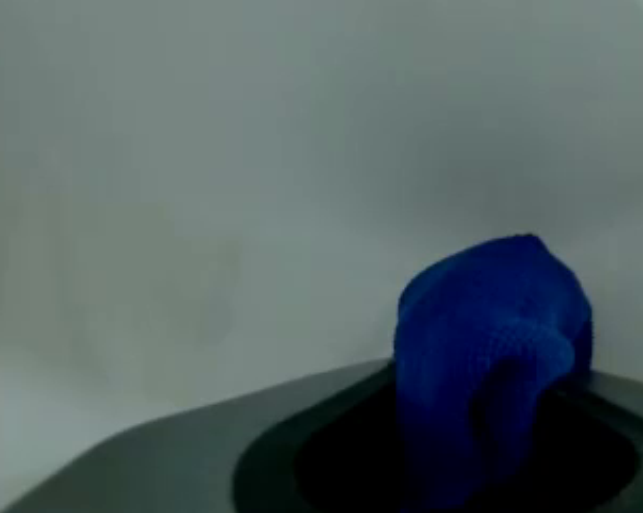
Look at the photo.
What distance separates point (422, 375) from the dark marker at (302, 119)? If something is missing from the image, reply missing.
missing
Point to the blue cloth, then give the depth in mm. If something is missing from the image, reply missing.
(490, 339), 69 millimeters
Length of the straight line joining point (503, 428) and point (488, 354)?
The segment joining point (503, 428) and point (488, 354) has a length of 21 millimeters.
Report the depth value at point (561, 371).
Looking through the camera, point (561, 371) is about 68 millimeters away.
